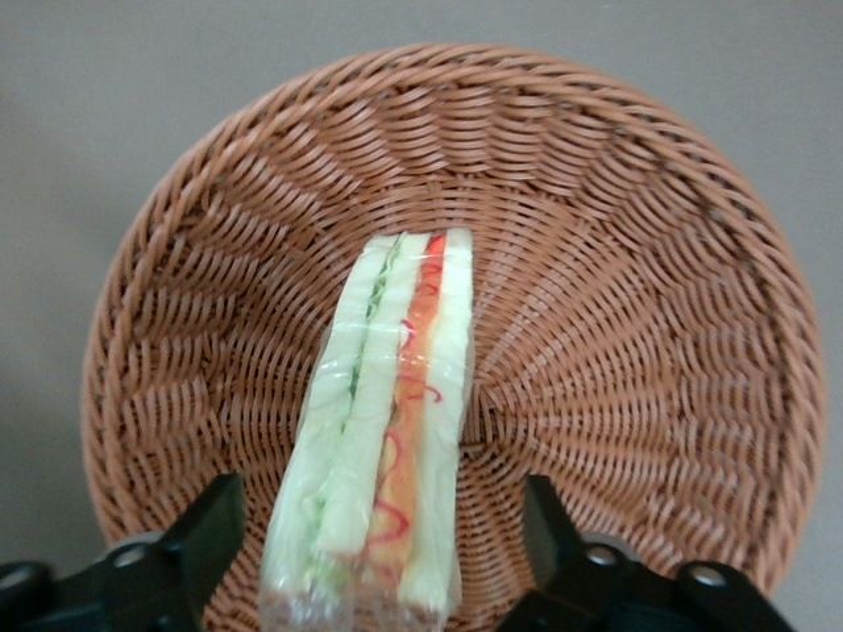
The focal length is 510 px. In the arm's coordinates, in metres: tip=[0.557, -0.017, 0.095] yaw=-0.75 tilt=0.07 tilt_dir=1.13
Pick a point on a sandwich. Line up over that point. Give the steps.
Sandwich: pixel (389, 421)
Where the gripper would land: (387, 486)
Offset right in the picture ≈ 0.001 m
Offset up in the picture ≈ 0.024 m
Picture right, in the arm's axes = (cos(yaw), sin(yaw)) = (cos(-0.75), sin(-0.75)) = (0.732, -0.682)
Picture up, in the arm's axes = (-sin(yaw), cos(yaw)) = (0.682, 0.732)
Move = offset right * picture right + offset up * picture up = 0.001 * (0.732, -0.682) + 0.024 * (0.682, 0.732) = (0.017, 0.017) m
Target = tip + move = (0.557, -0.017) + (0.017, 0.017) = (0.574, 0.000) m
Length of the move = sqrt(0.017^2 + 0.017^2) = 0.024 m
Already lined up (within 0.02 m)? 0.024 >= 0.02, so no
